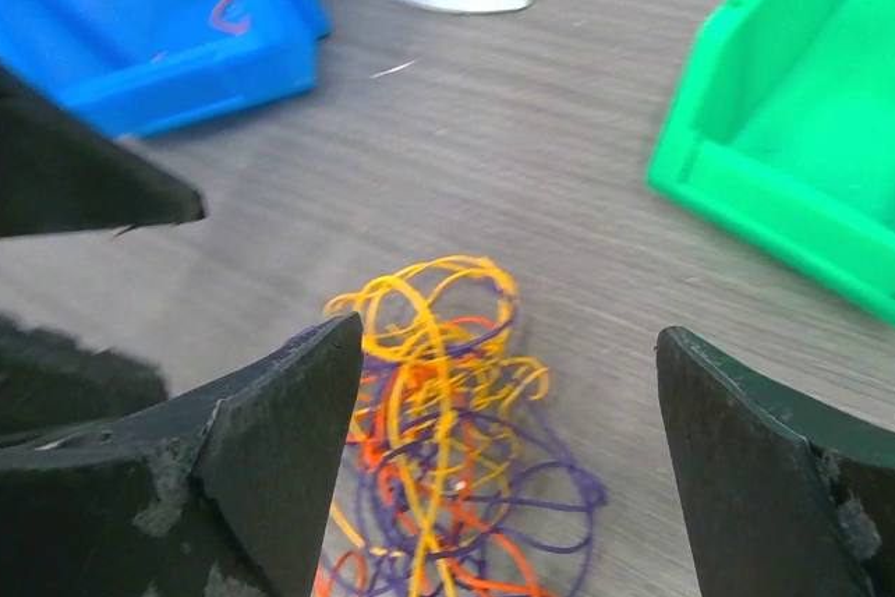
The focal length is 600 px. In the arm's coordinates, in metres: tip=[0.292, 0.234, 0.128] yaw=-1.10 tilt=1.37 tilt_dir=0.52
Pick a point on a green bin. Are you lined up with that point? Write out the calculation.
Green bin: pixel (885, 127)
Going straight down, the gripper lands at: (574, 436)
Error right in the picture ≈ 0.149 m
Error up in the picture ≈ 0.129 m
Picture right, in the arm's axes = (cos(yaw), sin(yaw)) = (cos(-1.10), sin(-1.10)) = (0.454, -0.891)
Picture up, in the arm's axes = (-sin(yaw), cos(yaw)) = (0.891, 0.454)
Move = error right * picture right + error up * picture up = 0.149 * (0.454, -0.891) + 0.129 * (0.891, 0.454) = (0.183, -0.074) m
New position = tip + move = (0.292, 0.234) + (0.183, -0.074) = (0.475, 0.160) m
Distance to move = sqrt(0.183^2 + (-0.074)^2) = 0.197 m
Lined up (within 0.02 m)? 0.197 >= 0.02, so no
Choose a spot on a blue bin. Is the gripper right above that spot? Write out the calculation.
Blue bin: pixel (113, 43)
Going straight down, the gripper lands at: (574, 436)
Error right in the picture ≈ -0.280 m
Error up in the picture ≈ 0.249 m
Picture right, in the arm's axes = (cos(yaw), sin(yaw)) = (cos(-1.10), sin(-1.10)) = (0.454, -0.891)
Picture up, in the arm's axes = (-sin(yaw), cos(yaw)) = (0.891, 0.454)
Move = error right * picture right + error up * picture up = -0.280 * (0.454, -0.891) + 0.249 * (0.891, 0.454) = (0.095, 0.363) m
New position = tip + move = (0.292, 0.234) + (0.095, 0.363) = (0.387, 0.597) m
Distance to move = sqrt(0.095^2 + 0.363^2) = 0.375 m
Lined up (within 0.02 m)? 0.375 >= 0.02, so no
